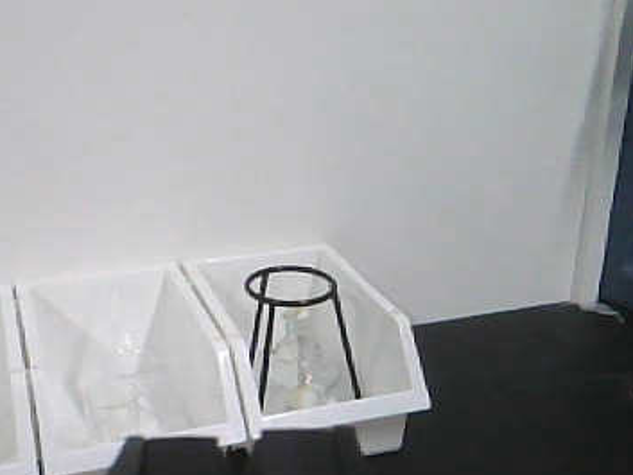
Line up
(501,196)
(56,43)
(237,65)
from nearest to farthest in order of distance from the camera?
1. (56,43)
2. (237,65)
3. (501,196)

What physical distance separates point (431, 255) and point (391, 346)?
232mm

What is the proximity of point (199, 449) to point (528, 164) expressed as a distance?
0.90 meters

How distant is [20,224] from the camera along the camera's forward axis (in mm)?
788

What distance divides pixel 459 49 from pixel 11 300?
493mm

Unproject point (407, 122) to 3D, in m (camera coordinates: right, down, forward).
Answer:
(0.091, -0.114, 0.902)

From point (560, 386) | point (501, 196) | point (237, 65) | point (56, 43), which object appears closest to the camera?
point (56, 43)

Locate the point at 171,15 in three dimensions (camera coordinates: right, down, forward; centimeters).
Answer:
(-12.7, -19.5, 77.6)

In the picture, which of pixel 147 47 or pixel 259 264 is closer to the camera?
pixel 147 47

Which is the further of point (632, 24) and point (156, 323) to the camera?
point (632, 24)

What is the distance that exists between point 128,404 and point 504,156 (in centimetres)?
46.9

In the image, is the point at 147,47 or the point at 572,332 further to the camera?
the point at 572,332

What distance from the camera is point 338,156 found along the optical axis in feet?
2.91

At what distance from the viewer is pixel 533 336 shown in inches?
38.35

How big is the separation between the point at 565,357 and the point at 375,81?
0.34 m

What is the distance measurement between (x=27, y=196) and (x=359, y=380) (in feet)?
1.14

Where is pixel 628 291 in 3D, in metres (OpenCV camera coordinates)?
(0.342, 0.061, 1.013)

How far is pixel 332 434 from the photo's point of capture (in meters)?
0.11

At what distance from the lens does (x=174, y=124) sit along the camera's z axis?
0.81m

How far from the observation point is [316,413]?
2.296 ft

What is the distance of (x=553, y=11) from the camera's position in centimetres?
91.9

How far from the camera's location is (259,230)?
883 mm

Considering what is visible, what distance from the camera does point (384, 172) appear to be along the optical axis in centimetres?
91.3
